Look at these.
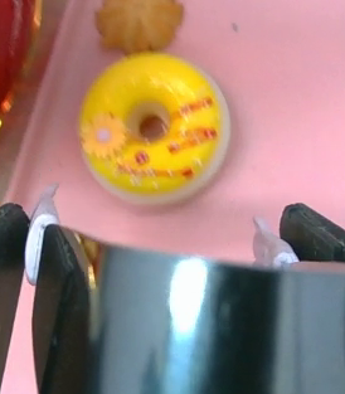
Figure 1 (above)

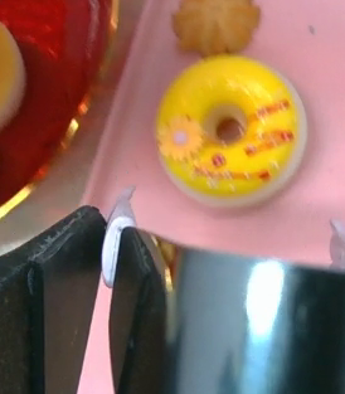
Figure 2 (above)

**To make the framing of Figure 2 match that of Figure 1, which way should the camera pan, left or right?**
right

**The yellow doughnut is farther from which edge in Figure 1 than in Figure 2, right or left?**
right

